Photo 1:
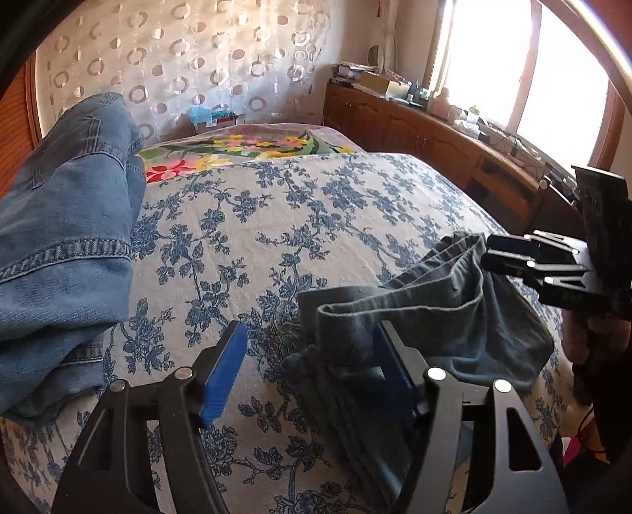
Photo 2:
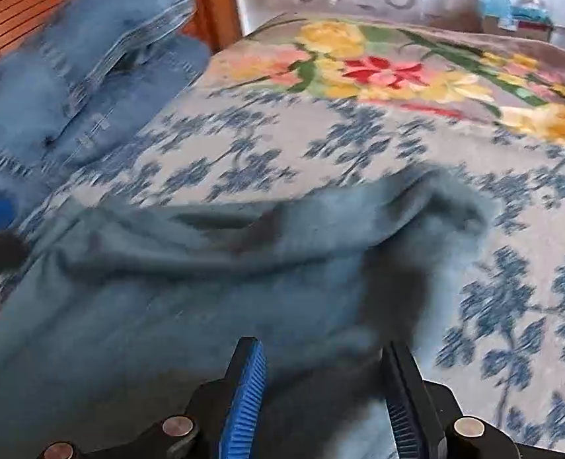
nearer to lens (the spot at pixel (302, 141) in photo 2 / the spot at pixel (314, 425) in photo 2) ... The spot at pixel (314, 425) in photo 2
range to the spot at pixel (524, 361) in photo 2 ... 14 centimeters
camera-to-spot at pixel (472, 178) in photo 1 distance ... 108 centimeters
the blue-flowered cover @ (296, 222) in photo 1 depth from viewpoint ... 22 centimeters
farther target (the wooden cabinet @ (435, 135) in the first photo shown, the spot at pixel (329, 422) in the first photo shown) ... The wooden cabinet @ (435, 135) in the first photo shown
